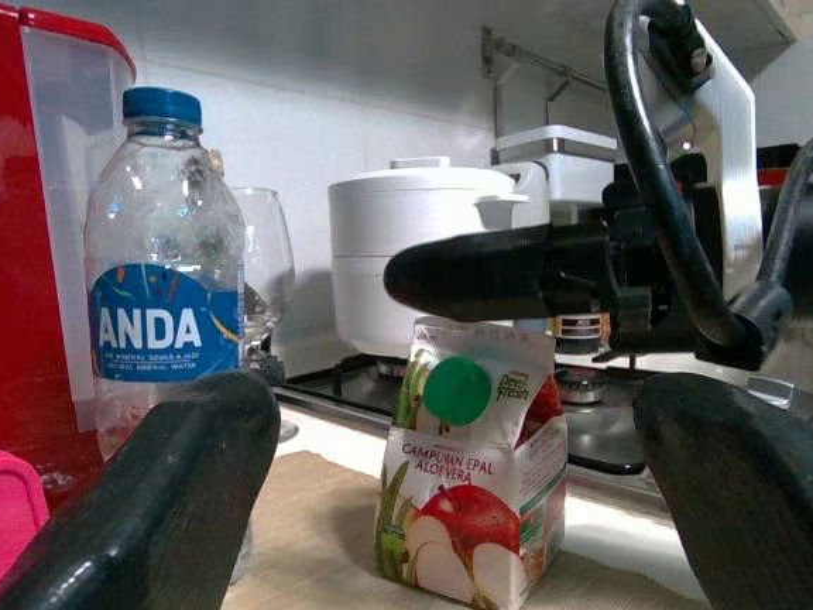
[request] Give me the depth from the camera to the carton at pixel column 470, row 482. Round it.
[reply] The carton at pixel column 470, row 482 sits 22 centimeters from the camera.
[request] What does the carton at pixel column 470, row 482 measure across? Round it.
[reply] Width-wise, the carton at pixel column 470, row 482 comes in at 8 centimeters.
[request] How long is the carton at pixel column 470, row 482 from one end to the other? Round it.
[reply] Based on the photo, the length of the carton at pixel column 470, row 482 is estimated at 11 centimeters.
